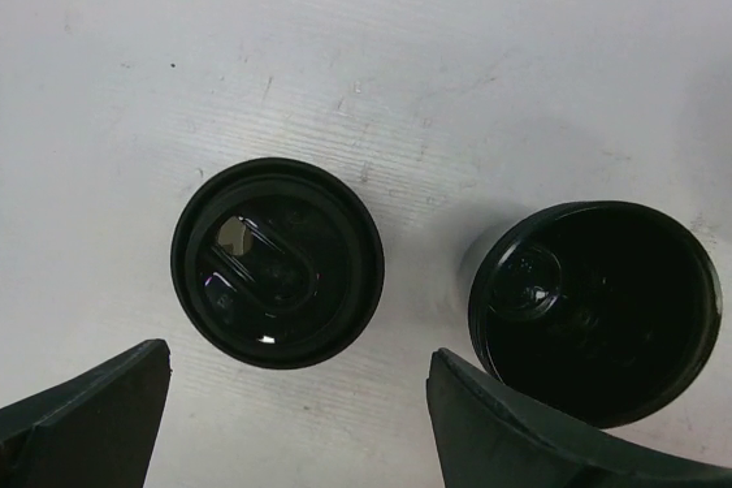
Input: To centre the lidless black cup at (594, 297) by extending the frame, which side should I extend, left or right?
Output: right
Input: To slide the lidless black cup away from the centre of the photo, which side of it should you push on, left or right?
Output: left
